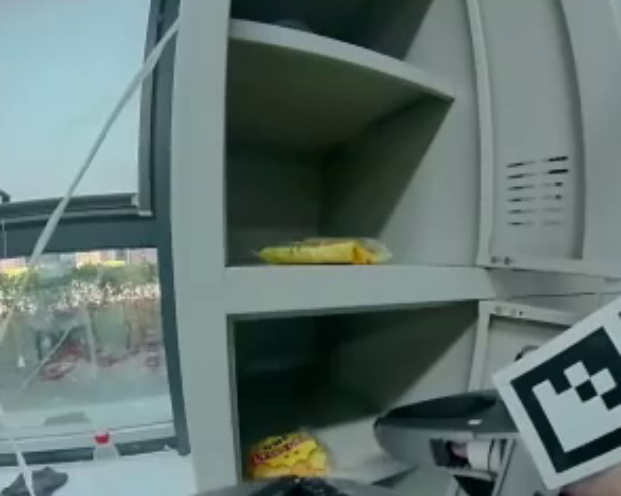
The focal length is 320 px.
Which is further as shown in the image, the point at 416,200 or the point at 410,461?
the point at 416,200

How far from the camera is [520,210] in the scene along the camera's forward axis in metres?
0.275

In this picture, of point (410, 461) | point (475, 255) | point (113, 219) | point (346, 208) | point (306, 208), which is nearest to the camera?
point (410, 461)

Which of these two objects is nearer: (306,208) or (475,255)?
(475,255)

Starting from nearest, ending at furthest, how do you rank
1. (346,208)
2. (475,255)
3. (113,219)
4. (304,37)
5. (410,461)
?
(410,461), (304,37), (475,255), (346,208), (113,219)

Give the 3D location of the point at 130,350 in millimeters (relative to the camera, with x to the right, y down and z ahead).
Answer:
(-533, 286, 823)

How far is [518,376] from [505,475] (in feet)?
0.183

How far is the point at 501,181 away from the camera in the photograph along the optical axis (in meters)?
0.292

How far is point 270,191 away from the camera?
2.053ft

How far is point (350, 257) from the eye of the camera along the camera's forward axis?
330 mm

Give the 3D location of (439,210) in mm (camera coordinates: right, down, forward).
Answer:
(152, -47, 372)

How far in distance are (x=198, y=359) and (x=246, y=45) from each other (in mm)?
255

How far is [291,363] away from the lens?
0.640 m

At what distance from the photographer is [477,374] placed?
0.942ft

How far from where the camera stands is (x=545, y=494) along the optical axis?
0.106 metres

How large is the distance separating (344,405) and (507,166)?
0.413 metres

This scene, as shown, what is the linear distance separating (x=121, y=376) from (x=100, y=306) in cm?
22.6

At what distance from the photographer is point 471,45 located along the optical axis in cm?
32.1

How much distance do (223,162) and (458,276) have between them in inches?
8.49

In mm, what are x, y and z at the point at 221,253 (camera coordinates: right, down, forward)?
(-53, 2, 188)

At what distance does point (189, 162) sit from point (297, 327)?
20.12 inches

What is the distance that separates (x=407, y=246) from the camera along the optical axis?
1.393ft

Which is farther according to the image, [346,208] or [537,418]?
[346,208]
